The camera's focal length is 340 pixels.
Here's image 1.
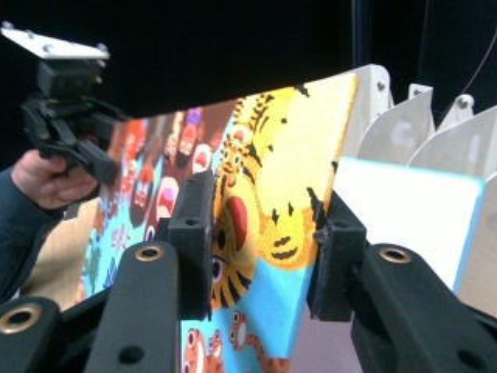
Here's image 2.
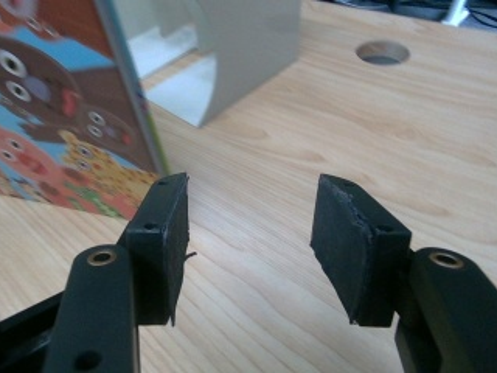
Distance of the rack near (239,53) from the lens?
roughly 273 millimeters

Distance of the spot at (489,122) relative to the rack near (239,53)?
roughly 197 millimeters

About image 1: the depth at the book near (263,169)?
roughly 99 millimeters

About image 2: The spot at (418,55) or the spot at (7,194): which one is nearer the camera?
the spot at (7,194)

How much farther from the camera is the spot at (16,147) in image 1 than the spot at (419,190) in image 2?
747 millimeters

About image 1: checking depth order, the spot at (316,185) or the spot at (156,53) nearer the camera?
the spot at (316,185)

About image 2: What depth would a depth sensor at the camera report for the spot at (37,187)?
roughly 221 millimeters

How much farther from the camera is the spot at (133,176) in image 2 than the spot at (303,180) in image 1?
101 millimeters

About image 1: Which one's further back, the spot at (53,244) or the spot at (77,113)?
the spot at (53,244)

